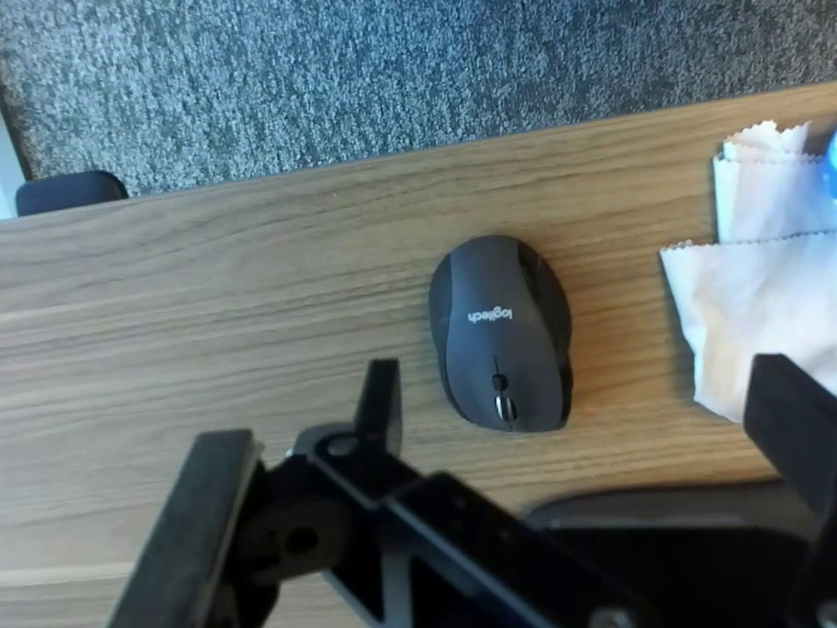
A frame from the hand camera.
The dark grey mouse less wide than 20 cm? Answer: Yep.
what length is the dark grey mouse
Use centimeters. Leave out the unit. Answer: 9
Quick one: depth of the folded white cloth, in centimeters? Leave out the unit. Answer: 29
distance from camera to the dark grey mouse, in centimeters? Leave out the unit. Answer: 29
